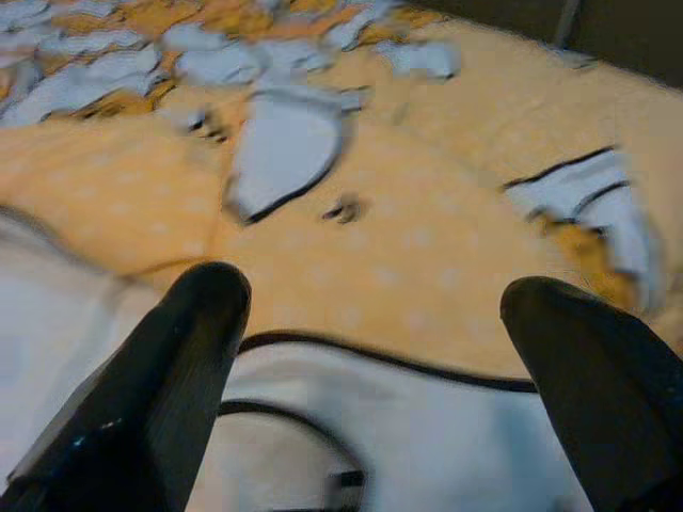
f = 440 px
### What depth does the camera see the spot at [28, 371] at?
Roughly 23.0 centimetres from the viewpoint.

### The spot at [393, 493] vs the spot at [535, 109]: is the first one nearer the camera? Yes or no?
Yes.

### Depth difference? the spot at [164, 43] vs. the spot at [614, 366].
My estimate is 51.4 centimetres.

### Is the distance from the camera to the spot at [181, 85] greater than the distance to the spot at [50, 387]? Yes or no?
Yes.

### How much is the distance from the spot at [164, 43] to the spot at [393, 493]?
~62.0 centimetres

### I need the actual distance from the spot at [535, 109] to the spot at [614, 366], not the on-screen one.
The distance is about 42.0 centimetres.

